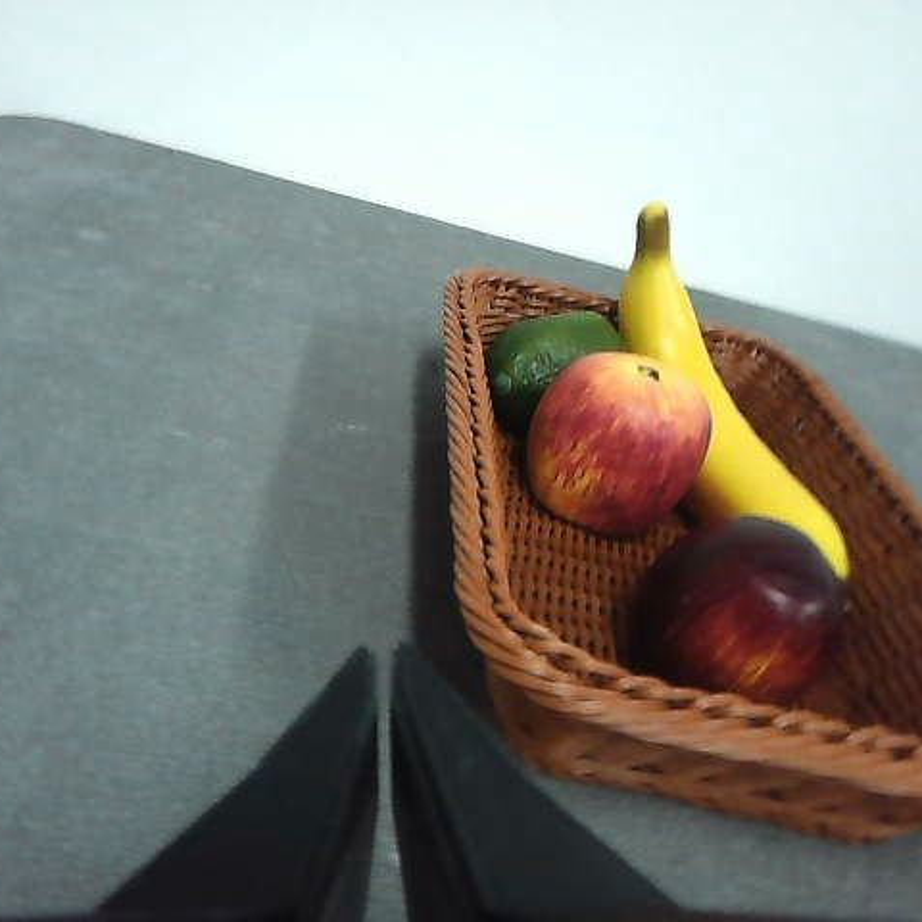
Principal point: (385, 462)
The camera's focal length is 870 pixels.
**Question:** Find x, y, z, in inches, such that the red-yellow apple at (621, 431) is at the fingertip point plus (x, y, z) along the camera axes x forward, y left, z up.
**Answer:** (8.0, -3.4, 1.6)

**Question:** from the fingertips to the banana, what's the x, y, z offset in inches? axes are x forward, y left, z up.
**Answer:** (9.3, -5.8, 0.9)

